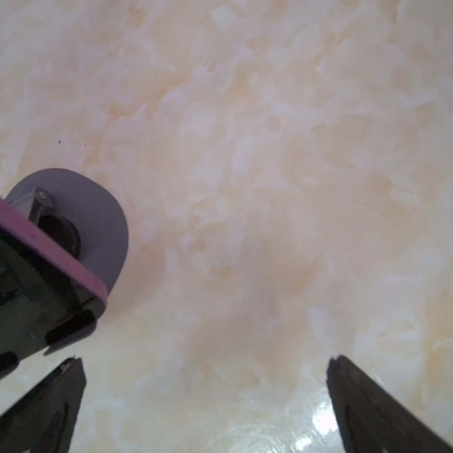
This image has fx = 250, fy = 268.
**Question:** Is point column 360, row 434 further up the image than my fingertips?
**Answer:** no

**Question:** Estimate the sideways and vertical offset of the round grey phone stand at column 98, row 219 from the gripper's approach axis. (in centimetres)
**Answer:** left by 5.8 cm / up by 2.6 cm

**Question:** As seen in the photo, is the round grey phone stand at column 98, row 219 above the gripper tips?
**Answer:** yes

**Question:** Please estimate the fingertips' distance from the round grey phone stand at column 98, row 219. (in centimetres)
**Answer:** 9.5 cm

